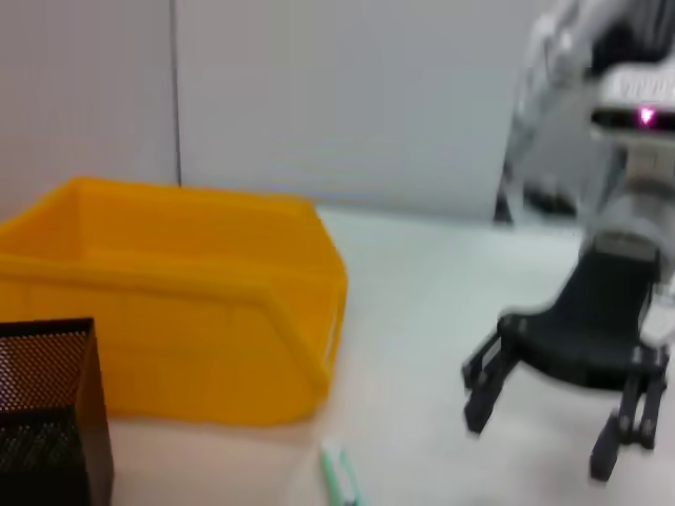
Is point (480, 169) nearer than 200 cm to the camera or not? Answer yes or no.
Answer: Yes
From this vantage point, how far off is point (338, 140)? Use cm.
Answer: 79.2 cm
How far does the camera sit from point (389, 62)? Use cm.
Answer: 74.9 cm
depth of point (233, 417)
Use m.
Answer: 0.422 m
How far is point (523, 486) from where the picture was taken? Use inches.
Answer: 16.0 in
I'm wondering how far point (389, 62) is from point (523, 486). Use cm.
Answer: 50.7 cm
